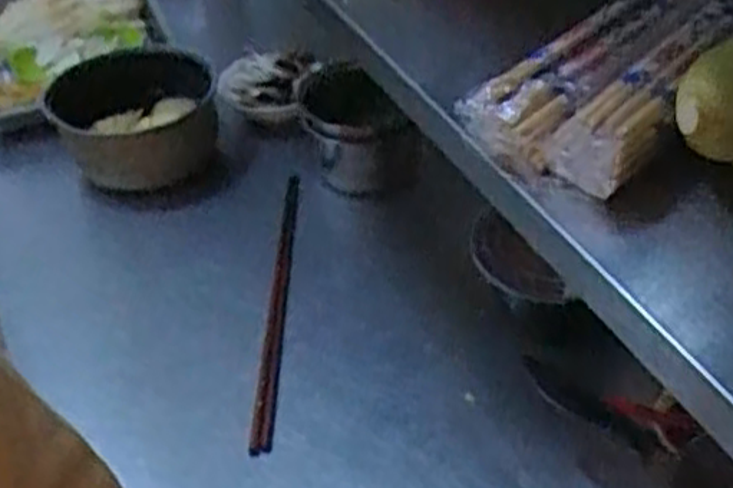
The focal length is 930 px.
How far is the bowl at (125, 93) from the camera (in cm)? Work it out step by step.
Opposite edges: (43, 112), (218, 113)
Real size ≈ 21.9 cm
Apparent size = √((218 - 43)² + (113 - 112)²) = 175 px
Distance = focal length × real size / apparent size = 930 × 21.9 / 175 = 116.4 cm
